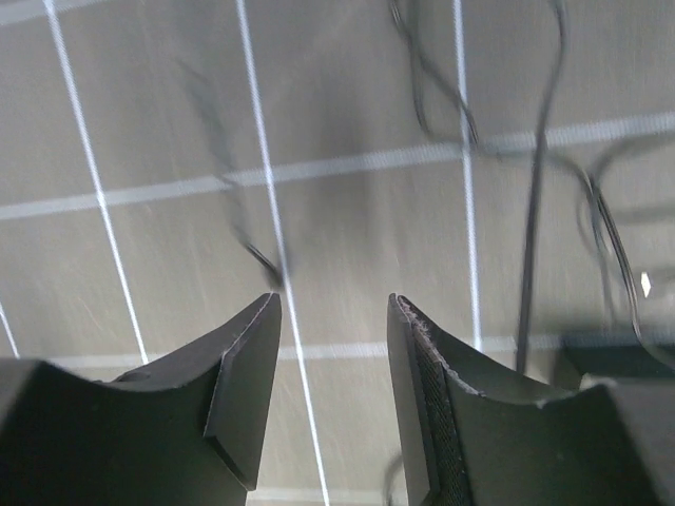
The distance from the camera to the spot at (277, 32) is twenty-one centimetres.
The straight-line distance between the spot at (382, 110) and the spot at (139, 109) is fourteen centimetres.
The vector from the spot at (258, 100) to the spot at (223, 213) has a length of seven centimetres.
